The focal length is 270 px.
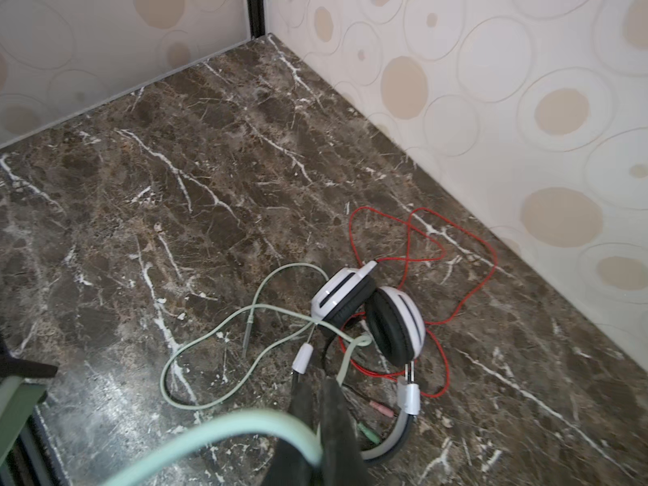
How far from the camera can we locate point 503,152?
452 millimetres

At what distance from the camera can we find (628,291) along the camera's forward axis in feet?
1.408

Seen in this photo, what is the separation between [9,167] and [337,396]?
2.226 feet

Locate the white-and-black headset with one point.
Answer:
(370, 311)

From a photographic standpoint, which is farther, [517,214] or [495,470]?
[517,214]

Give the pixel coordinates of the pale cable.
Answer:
(214, 336)

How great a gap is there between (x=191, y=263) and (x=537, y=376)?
1.870 feet

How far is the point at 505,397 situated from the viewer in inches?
16.54

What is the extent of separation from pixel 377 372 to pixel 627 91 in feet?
1.448

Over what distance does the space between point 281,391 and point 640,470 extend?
0.527 metres

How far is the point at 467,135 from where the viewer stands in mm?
480

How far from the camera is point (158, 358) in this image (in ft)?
1.232

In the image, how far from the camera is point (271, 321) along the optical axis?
416 millimetres

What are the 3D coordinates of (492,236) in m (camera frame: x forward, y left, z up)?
(0.532, -0.322, 0.012)

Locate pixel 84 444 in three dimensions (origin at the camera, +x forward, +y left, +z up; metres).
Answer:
(0.329, 0.295, -0.231)

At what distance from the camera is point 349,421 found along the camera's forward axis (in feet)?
0.244

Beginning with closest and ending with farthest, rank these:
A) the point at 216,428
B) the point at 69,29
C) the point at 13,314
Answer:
the point at 216,428 < the point at 13,314 < the point at 69,29

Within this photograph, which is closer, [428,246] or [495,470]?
[495,470]

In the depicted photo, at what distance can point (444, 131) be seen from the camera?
507 mm
